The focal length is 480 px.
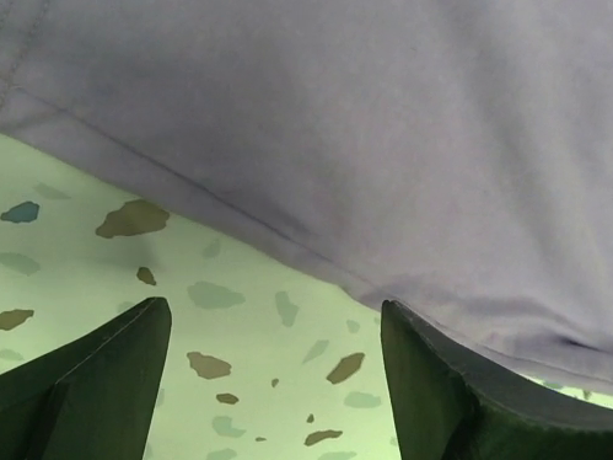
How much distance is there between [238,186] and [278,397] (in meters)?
0.106

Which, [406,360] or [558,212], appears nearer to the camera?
[406,360]

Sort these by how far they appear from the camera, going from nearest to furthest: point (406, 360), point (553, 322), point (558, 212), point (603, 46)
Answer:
point (406, 360) → point (603, 46) → point (558, 212) → point (553, 322)

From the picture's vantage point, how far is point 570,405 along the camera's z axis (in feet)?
0.242

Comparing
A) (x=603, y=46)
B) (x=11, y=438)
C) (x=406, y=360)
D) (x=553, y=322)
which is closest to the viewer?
(x=11, y=438)

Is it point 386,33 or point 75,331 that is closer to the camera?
point 386,33

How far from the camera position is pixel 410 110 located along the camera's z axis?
0.154 m

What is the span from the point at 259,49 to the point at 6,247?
0.314 ft

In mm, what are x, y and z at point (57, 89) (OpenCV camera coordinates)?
(-65, -37, 123)

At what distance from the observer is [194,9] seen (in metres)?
0.122

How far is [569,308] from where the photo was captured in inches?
9.15

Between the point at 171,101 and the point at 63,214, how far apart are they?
48 mm

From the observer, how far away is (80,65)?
0.122m

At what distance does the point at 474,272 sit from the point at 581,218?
50 mm

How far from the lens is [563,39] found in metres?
0.155

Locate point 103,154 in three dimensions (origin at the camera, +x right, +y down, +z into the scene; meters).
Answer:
(-0.058, -0.022, 0.135)

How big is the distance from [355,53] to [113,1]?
0.217ft

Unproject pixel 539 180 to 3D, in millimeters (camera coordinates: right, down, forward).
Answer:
(89, -19, 184)

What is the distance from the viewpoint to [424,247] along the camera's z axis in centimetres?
18.7

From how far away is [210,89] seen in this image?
0.439 ft

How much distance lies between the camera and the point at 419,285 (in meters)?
0.197

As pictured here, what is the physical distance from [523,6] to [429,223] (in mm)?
77
